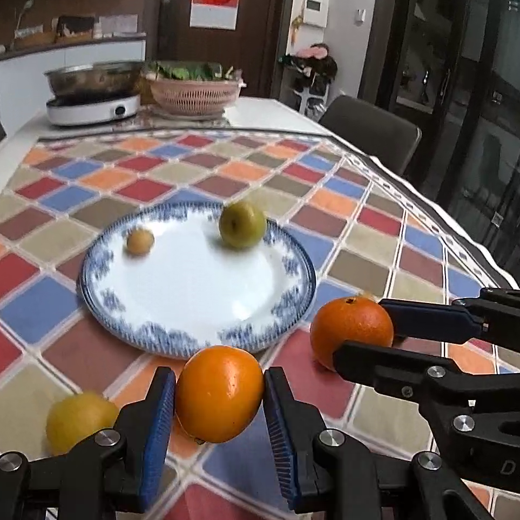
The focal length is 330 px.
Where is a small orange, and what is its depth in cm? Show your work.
Position in the image: (221, 384)
Endpoints: (208, 442), (227, 346)
Apparent size = sqrt((227 - 208)**2 + (442 - 346)**2) = 98 px
Physical size ~ 3.5 cm
Depth = focal length * physical size / apparent size = 330 * 3.5 / 98 = 11.8 cm
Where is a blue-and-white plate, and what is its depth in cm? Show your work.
Position in the image: (194, 294)
Endpoints: (79, 280), (315, 280)
Apparent size = 315 - 79 = 236 px
Physical size ~ 21.4 cm
Depth = focal length * physical size / apparent size = 330 * 21.4 / 236 = 29.9 cm
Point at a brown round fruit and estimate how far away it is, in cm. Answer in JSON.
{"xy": [140, 240], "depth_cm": 31.2}
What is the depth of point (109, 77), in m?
0.60
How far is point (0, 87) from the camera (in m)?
1.31
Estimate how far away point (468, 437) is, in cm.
6.8
